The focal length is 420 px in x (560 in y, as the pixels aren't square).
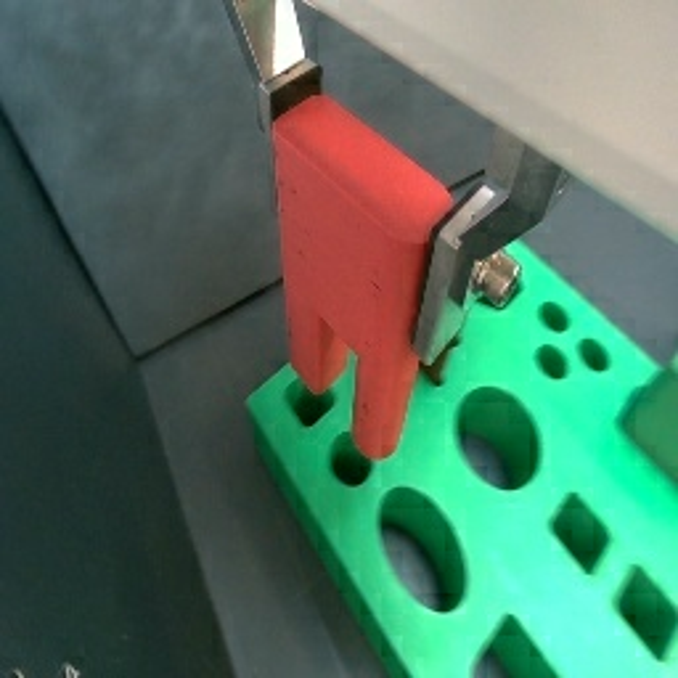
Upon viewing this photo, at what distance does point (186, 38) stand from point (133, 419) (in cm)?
21.4

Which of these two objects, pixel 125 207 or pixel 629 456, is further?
pixel 125 207

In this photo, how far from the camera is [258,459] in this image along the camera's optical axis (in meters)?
0.293

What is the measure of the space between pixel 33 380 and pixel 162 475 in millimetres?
101

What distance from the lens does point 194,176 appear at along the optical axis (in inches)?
12.75

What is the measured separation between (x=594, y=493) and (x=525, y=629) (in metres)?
0.076

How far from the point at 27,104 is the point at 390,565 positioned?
331 mm

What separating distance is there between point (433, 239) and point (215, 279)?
26.2cm

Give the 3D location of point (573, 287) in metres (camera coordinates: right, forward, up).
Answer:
(0.223, 0.378, 0.038)

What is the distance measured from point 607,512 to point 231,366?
0.854ft

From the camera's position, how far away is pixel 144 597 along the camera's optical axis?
0.195m

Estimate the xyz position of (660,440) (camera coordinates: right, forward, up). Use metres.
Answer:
(0.192, 0.240, -0.043)

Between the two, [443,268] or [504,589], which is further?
[504,589]

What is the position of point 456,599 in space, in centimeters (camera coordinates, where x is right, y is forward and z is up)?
(6.9, 22.6, -10.6)

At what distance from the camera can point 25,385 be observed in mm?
186

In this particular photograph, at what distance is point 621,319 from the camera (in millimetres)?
362

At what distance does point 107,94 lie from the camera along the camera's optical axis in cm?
29.3

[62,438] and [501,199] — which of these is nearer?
[501,199]

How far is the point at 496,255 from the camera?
104 millimetres

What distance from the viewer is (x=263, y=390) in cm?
26.2

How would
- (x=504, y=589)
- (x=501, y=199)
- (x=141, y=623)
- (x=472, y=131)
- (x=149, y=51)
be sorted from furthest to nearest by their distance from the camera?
(x=472, y=131) > (x=149, y=51) > (x=504, y=589) > (x=141, y=623) > (x=501, y=199)

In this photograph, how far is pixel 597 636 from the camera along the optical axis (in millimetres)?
204

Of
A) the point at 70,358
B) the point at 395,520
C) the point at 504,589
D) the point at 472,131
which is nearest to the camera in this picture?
the point at 504,589
